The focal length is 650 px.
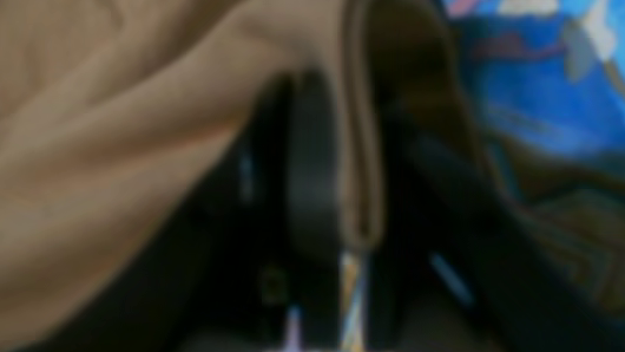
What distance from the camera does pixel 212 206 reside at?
0.087 m

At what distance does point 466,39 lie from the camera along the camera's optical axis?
163mm

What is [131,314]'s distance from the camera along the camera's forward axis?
0.228 ft

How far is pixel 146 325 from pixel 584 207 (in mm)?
125

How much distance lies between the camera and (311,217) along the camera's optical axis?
0.092 metres

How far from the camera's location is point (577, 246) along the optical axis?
0.528 ft

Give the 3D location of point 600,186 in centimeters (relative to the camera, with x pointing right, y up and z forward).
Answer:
(7.1, -0.2, 15.7)

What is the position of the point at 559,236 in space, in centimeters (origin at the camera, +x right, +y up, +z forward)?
(6.3, -1.5, 16.2)

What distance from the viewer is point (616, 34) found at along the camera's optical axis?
15.0cm

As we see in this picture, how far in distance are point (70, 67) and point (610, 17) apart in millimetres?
155

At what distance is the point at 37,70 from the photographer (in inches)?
8.19

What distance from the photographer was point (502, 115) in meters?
0.163

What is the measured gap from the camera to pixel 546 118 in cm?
15.9

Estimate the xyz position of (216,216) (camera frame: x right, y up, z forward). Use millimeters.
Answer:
(-12, -5, 84)
